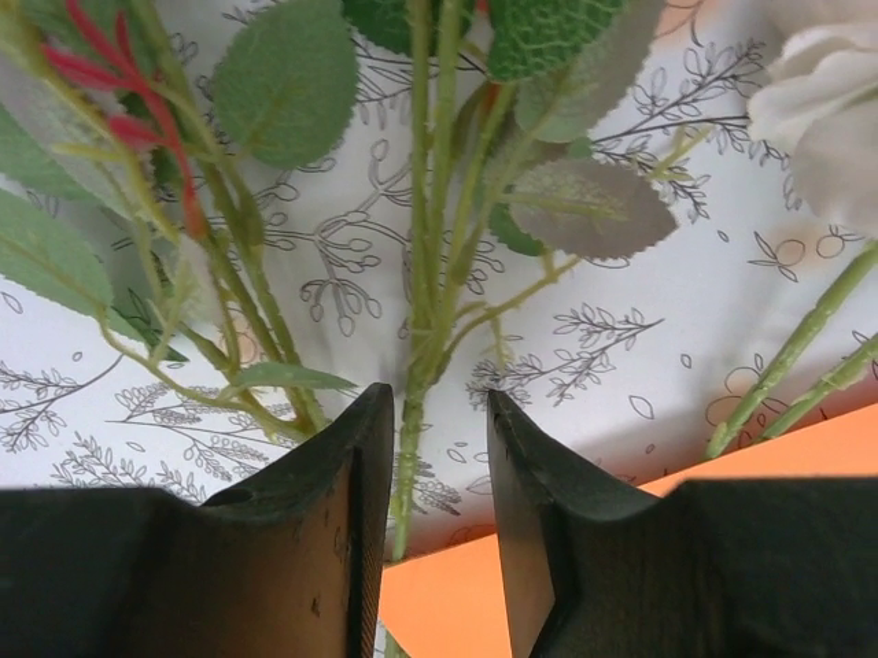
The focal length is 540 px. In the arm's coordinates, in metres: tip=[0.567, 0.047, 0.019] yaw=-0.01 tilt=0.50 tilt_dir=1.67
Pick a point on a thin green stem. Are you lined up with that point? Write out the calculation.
Thin green stem: at (860, 266)
Where the gripper would land: (439, 391)
Gap right in the image ≈ 0.099 m
Gap up in the image ≈ 0.040 m
Image right, in the arm's axes = (cos(yaw), sin(yaw)) = (cos(-0.01), sin(-0.01)) = (1.000, -0.010)
Image up, in the arm's axes = (-sin(yaw), cos(yaw)) = (0.010, 1.000)
Move = gap right * image right + gap up * image up = 0.099 * (1.000, -0.010) + 0.040 * (0.010, 1.000) = (0.099, 0.039) m
Goal = tip + move = (0.567, 0.047) + (0.099, 0.039) = (0.666, 0.086) m
Distance to move = sqrt(0.099^2 + 0.039^2) = 0.106 m
Lined up (within 0.02 m)? 0.106 >= 0.02, so no
